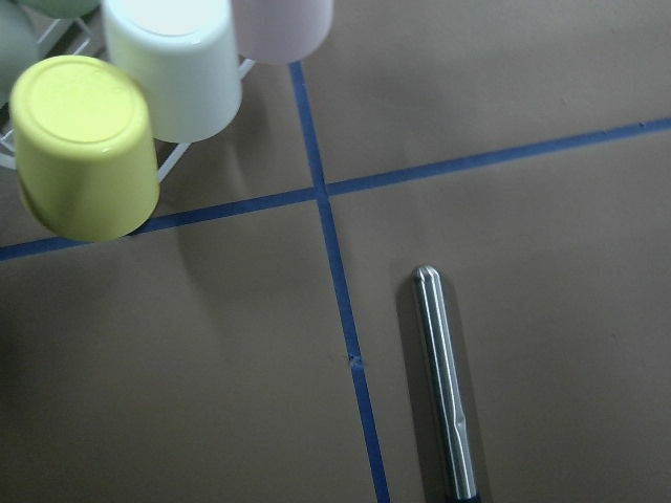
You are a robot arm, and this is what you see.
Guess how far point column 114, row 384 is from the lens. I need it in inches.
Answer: 14.4
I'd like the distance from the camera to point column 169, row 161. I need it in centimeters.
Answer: 36.6
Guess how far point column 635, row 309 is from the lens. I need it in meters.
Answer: 0.388
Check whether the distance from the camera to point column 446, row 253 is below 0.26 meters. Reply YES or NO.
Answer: NO
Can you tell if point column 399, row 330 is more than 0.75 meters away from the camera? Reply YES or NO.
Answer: NO
